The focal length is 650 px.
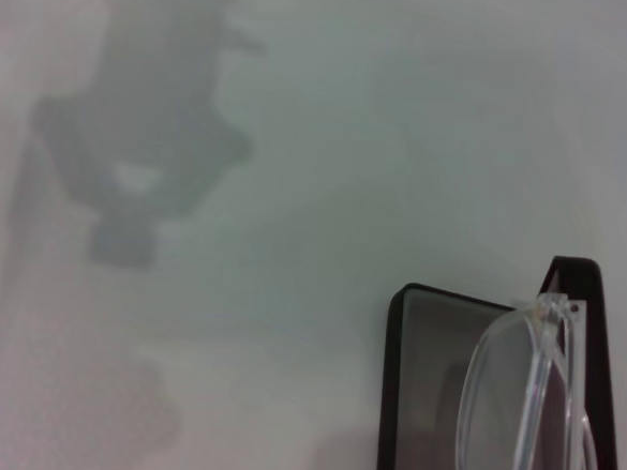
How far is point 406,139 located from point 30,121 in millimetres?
187

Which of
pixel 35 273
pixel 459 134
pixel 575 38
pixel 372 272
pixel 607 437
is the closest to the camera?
pixel 607 437

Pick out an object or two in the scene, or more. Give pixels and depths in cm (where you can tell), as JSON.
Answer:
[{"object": "clear glasses", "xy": [516, 392]}, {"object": "case", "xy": [419, 397], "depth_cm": 28.6}]

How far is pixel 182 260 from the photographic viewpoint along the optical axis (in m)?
0.287

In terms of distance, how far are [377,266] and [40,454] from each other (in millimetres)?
164

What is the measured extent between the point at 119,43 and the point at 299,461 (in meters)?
0.215

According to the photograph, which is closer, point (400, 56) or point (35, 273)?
point (35, 273)

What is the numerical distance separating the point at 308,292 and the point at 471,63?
0.190m

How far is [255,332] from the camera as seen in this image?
284 millimetres

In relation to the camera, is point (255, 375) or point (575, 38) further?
point (575, 38)

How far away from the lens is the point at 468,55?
1.305 feet

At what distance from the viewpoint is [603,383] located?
9.06 inches

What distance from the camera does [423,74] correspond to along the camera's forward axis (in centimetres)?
38.0

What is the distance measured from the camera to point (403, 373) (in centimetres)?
28.8

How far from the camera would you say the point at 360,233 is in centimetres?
32.1

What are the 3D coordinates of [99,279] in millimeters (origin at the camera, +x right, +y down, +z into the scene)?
(-89, 19, 272)

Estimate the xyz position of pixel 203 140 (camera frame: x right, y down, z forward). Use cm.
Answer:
(-5.3, -4.6, 31.5)

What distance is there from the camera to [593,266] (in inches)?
10.04
